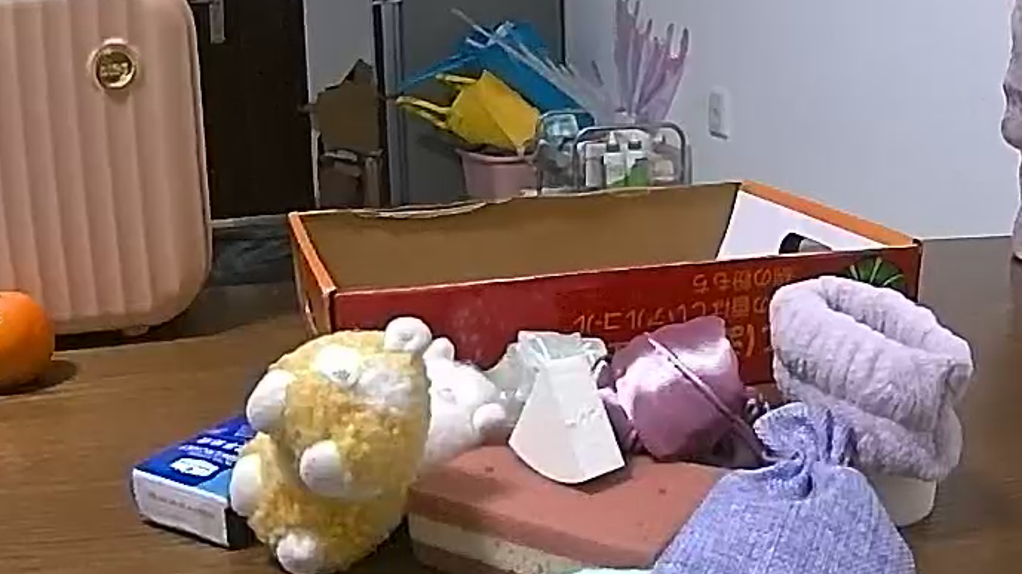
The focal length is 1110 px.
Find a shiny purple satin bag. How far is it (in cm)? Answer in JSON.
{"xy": [677, 384], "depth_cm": 40.9}
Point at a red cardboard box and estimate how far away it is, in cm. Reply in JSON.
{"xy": [602, 298], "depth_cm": 54.3}
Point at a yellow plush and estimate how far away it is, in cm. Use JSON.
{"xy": [333, 442], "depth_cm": 35.2}
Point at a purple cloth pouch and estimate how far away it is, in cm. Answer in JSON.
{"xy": [792, 545], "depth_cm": 32.1}
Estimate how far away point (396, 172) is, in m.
3.319
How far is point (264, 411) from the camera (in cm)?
36.1
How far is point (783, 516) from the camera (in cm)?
33.0
